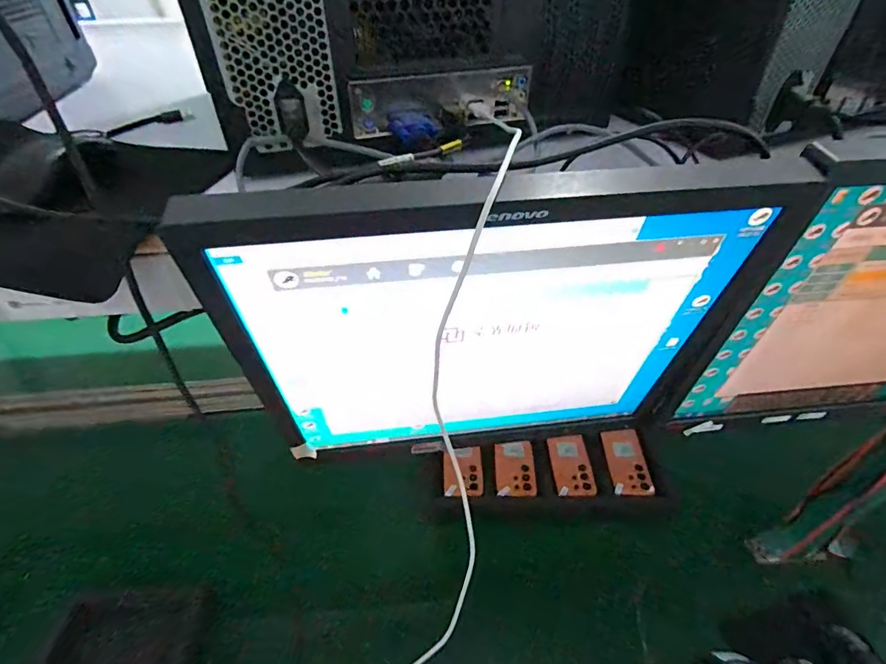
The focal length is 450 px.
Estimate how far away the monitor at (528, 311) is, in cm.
38.3
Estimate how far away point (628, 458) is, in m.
0.939
